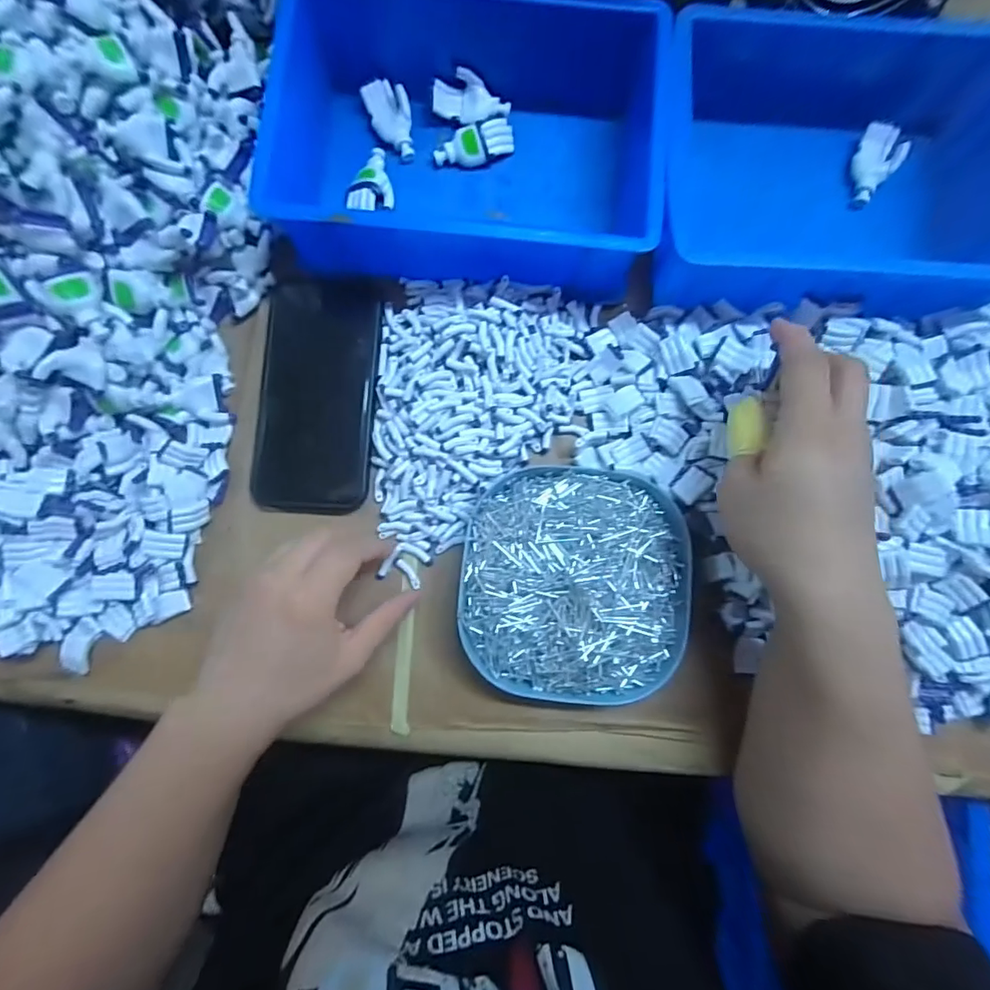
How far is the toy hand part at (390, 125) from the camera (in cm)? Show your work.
Endpoints: (377, 78), (407, 161)
True size ≈ 6.4 cm
Size in the image = √((407 − 377)² + (161 − 78)²) = 88 px
Focal length ≈ 500 px
Depth = focal length × true size / size in the image = 500 × 6.4 / 88 = 36.4 cm
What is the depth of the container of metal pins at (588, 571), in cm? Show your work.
Endpoints: (579, 467), (579, 707)
True size ≈ 15.1 cm
Size in the image = 707 − 467 = 240 px
Depth = focal length × true size / size in the image = 500 × 15.1 / 240 = 31.5 cm
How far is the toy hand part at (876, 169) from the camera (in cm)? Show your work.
Endpoints: (900, 129), (851, 203)
True size ≈ 6.6 cm
Size in the image = √((900 − 851)² + (203 − 129)²) = 89 px
Depth = focal length × true size / size in the image = 500 × 6.6 / 89 = 37.1 cm
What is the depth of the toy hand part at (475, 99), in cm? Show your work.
Endpoints: (431, 105), (510, 105)
True size ≈ 5.8 cm
Size in the image = 510 − 431 = 79 px
Depth = focal length × true size / size in the image = 500 × 5.8 / 79 = 36.7 cm
